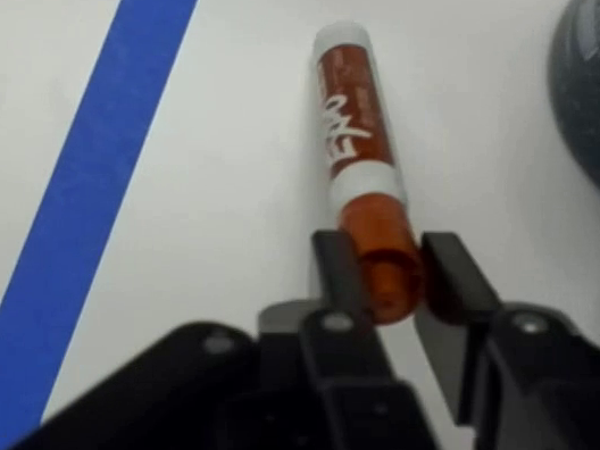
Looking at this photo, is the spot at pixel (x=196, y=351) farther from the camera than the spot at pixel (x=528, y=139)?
Nope
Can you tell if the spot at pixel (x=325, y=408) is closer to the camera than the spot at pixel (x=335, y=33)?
Yep
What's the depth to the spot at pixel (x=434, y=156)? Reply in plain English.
It's 10.3 inches away.
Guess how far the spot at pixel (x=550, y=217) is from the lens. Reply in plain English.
The depth is 10.2 inches.
